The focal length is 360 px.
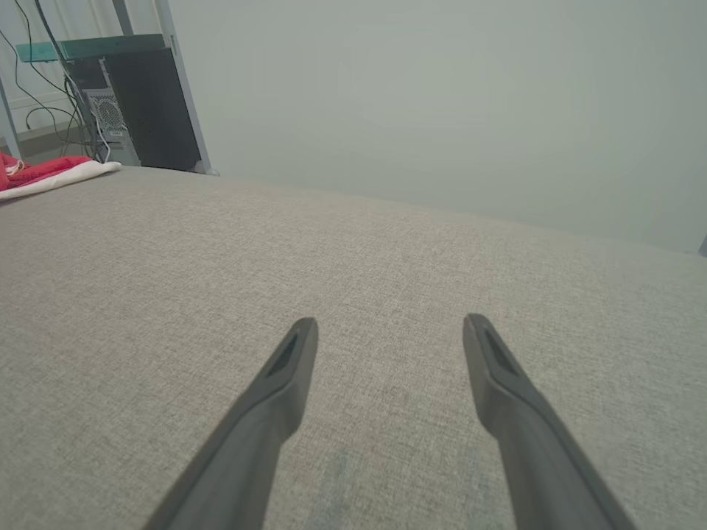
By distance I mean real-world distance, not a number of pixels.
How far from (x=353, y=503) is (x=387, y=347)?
73 mm

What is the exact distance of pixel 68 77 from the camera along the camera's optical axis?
49.22 inches

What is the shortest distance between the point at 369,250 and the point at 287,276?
0.06 m

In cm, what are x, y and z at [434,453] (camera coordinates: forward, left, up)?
(12.7, -3.0, -7.0)

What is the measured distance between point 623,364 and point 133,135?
5.350 ft

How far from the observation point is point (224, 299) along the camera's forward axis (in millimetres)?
216

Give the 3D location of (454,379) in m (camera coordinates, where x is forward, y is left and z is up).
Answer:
(0.155, -0.045, -0.051)

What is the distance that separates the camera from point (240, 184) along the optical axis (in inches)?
16.85

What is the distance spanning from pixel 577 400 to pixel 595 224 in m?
0.52

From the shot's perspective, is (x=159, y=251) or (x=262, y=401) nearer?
(x=262, y=401)

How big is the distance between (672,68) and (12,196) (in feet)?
2.50

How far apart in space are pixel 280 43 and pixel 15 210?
1.589 ft

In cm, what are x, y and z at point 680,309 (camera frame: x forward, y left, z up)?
(19.3, -19.1, -2.5)

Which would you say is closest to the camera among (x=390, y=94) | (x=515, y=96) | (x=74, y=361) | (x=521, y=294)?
(x=74, y=361)

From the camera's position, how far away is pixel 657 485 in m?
0.11

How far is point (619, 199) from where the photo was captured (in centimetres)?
52.2

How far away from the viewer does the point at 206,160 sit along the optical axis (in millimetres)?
890

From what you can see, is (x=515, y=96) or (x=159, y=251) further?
(x=515, y=96)

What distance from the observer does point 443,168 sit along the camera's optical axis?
0.63 meters

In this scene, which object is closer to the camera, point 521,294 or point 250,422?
point 250,422

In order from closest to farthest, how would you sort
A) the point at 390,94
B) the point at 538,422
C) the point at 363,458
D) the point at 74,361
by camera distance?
the point at 538,422, the point at 363,458, the point at 74,361, the point at 390,94

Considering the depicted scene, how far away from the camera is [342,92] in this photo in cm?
65.4

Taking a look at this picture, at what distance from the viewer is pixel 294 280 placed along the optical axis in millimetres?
229
